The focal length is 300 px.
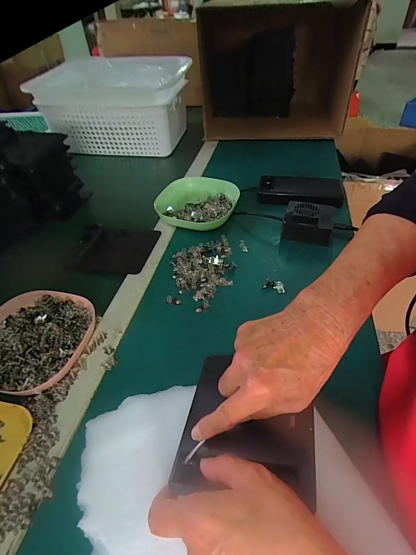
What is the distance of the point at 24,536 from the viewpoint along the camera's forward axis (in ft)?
0.789

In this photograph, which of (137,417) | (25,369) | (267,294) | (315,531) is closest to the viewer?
(315,531)

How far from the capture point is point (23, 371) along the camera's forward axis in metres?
0.326

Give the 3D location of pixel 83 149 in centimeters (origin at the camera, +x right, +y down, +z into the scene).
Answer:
(-32.4, -33.4, 79.5)

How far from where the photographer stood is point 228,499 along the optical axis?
0.191 m

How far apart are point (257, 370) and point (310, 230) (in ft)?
1.040

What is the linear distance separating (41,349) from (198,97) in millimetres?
1023

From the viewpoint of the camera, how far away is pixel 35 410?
307 mm

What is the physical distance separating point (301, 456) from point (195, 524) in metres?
0.104

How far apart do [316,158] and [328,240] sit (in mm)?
792

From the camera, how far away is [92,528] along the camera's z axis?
0.237m

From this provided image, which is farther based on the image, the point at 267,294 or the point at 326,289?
the point at 267,294

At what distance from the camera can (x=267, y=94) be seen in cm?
89.2

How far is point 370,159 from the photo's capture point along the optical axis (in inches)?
48.33

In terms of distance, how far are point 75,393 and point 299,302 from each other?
0.826 feet

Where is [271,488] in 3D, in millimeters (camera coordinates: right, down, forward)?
(41, 135, 195)

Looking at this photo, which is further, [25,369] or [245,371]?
[25,369]

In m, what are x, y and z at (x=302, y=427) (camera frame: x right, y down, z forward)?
(0.079, 0.125, 0.254)

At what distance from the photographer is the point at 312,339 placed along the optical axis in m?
0.235

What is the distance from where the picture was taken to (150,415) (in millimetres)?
294

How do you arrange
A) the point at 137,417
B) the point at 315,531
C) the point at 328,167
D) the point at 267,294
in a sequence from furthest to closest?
1. the point at 328,167
2. the point at 267,294
3. the point at 137,417
4. the point at 315,531

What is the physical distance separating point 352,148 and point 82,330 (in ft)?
4.189

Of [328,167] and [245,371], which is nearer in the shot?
[245,371]
